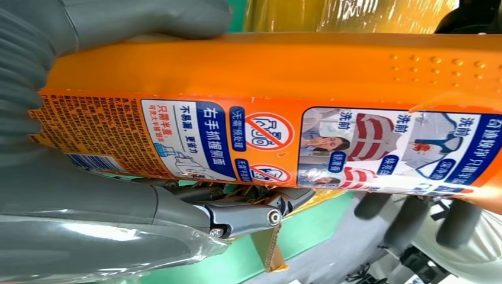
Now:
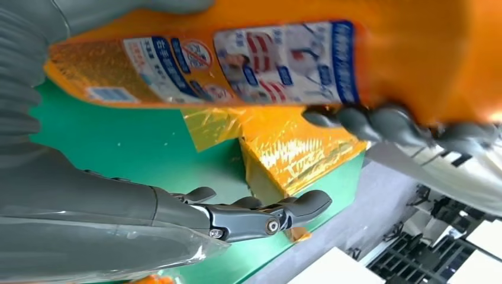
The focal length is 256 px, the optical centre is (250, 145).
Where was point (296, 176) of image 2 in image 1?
hidden
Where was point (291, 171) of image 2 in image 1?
hidden
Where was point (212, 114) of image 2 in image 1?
hidden
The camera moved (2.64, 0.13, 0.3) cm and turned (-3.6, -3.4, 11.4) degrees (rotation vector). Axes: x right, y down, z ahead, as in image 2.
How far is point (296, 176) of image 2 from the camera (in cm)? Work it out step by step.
Match in image 1: hidden, so can't triangulate
Estimated depth ≈ 50.0 cm
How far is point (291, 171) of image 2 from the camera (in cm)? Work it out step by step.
Match in image 1: hidden, so can't triangulate
Estimated depth ≈ 48.6 cm
